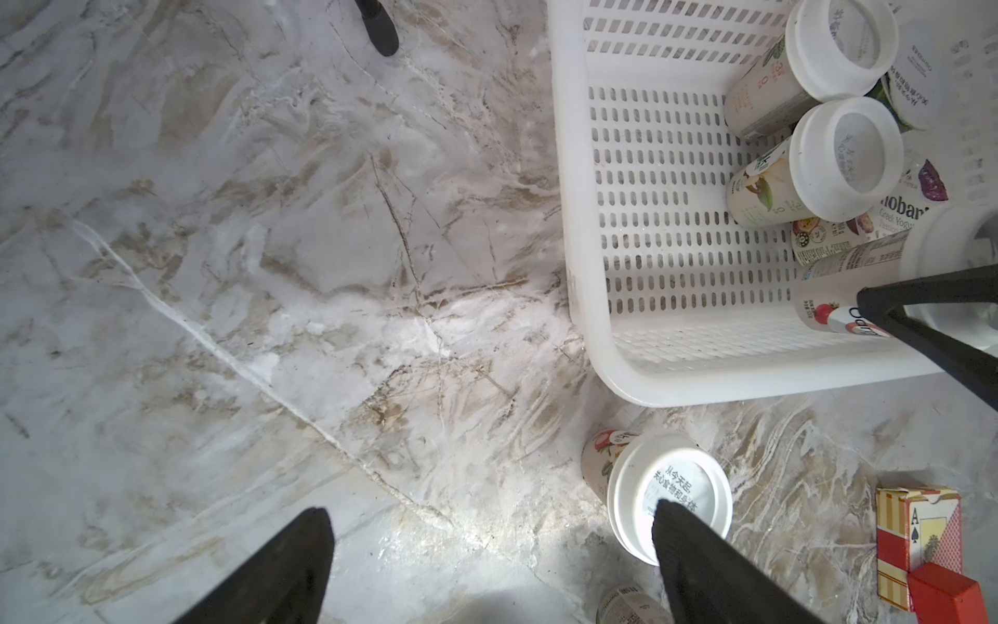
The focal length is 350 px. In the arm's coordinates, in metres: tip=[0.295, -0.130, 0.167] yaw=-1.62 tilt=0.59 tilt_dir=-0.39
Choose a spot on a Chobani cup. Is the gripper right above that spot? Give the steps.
Chobani cup: at (635, 469)
Where the gripper would land: (447, 418)
Error right in the image ≈ 0.099 m
Error up in the image ≈ -0.018 m
Image right, in the arm's axes = (cos(yaw), sin(yaw)) = (cos(-1.62), sin(-1.62)) = (-0.049, -0.999)
Image up, in the arm's axes = (-sin(yaw), cos(yaw)) = (0.999, -0.049)
Move = error right × image right + error up × image up = 0.099 × (-0.049, -0.999) + (-0.018) × (0.999, -0.049) = (-0.023, -0.098) m
New position = tip + move = (0.295, -0.130) + (-0.023, -0.098) = (0.272, -0.228) m
Length of the move = √((-0.023)² + (-0.098)²) = 0.101 m
Lined up (within 0.02 m)? 0.101 ≥ 0.02, so no
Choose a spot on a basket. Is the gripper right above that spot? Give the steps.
Basket: at (681, 282)
Where the gripper would land: (447, 418)
Error right in the image ≈ 0.188 m
Error up in the image ≈ 0.094 m
Image right, in the arm's axes = (cos(yaw), sin(yaw)) = (cos(-1.62), sin(-1.62)) = (-0.049, -0.999)
Image up, in the arm's axes = (-sin(yaw), cos(yaw)) = (0.999, -0.049)
Move = error right × image right + error up × image up = 0.188 × (-0.049, -0.999) + 0.094 × (0.999, -0.049) = (0.085, -0.192) m
New position = tip + move = (0.295, -0.130) + (0.085, -0.192) = (0.380, -0.322) m
Length of the move = √(0.085² + (-0.192)²) = 0.210 m
Lined up (within 0.02 m)? 0.210 ≥ 0.02, so no
